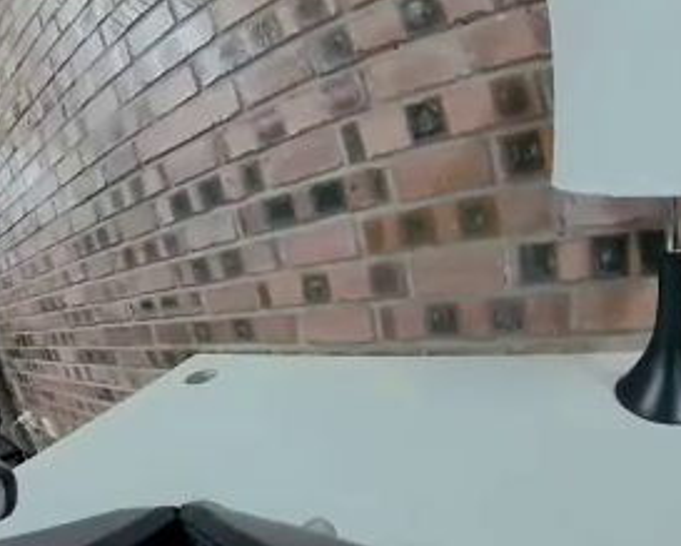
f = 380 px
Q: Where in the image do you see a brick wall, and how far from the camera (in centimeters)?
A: <375, 68>, 45.9 cm
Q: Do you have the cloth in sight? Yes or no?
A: No.
